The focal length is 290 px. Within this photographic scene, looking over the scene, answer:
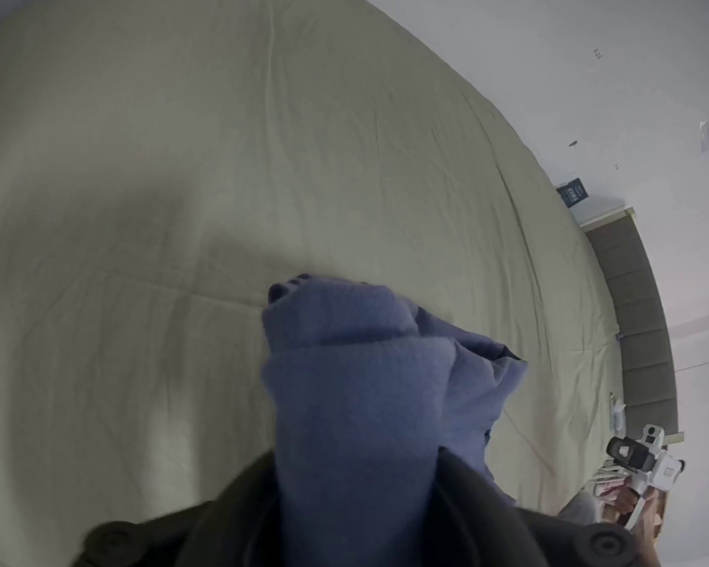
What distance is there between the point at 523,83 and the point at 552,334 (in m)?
0.886

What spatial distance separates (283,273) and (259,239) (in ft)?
0.083

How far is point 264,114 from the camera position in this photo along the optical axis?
7.92 inches

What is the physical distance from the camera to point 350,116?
264mm

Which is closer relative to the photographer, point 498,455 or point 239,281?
point 239,281

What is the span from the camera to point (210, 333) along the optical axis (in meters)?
0.138

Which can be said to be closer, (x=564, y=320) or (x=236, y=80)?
(x=236, y=80)

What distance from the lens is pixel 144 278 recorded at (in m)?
0.124

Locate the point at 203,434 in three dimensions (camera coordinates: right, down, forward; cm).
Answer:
(-7.6, 7.4, 11.8)

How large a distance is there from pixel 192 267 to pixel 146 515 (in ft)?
0.437

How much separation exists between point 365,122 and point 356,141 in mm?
40

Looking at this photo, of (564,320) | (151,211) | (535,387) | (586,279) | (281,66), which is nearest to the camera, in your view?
(151,211)

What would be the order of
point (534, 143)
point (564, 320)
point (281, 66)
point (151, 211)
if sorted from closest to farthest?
point (151, 211) < point (281, 66) < point (564, 320) < point (534, 143)

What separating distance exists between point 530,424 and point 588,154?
126.9 cm

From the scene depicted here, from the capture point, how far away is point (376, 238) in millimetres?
229

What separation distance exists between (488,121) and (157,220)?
0.782 meters

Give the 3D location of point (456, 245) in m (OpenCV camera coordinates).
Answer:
(0.110, -0.043, 0.300)

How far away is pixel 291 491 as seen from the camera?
6.7 centimetres

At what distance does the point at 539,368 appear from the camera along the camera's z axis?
35.2cm

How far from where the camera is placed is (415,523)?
0.061 meters

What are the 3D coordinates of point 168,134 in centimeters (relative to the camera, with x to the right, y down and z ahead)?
(-12.3, -10.1, 15.1)

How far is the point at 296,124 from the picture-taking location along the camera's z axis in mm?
218

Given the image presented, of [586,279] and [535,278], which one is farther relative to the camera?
[586,279]
